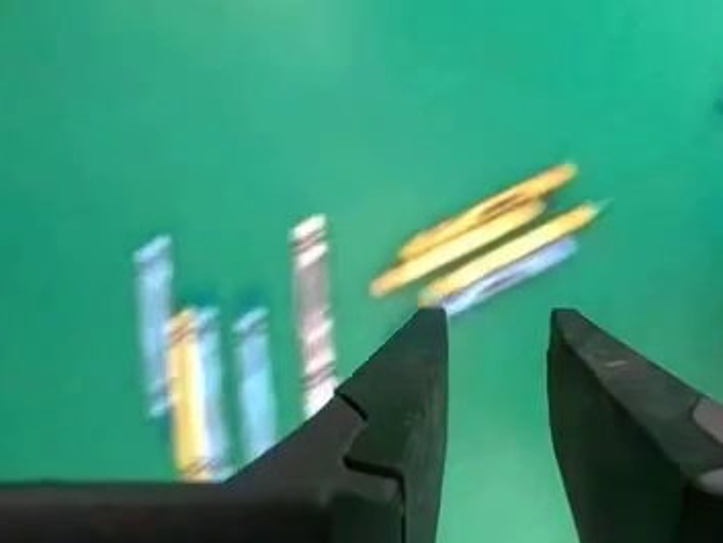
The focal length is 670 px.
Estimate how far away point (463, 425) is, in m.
0.29
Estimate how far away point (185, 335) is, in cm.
30.6
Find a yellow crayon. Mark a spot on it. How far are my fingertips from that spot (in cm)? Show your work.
Where the fingertips would meet: at (511, 344), depth: about 10.9 cm
Yellow crayon: at (443, 255), depth: about 29.6 cm
Forward = object depth - fingertip depth = 29.6 - 10.9 = 18.7 cm
Right of the fingertips: about -1.2 cm
Down from the fingertips: about -0.8 cm
Distance = sqrt(forward^2 + right^2 + down^2) = sqrt(18.7^2 + (-1.2)^2 + (-0.8)^2) = 18.8 cm
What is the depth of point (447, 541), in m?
0.28
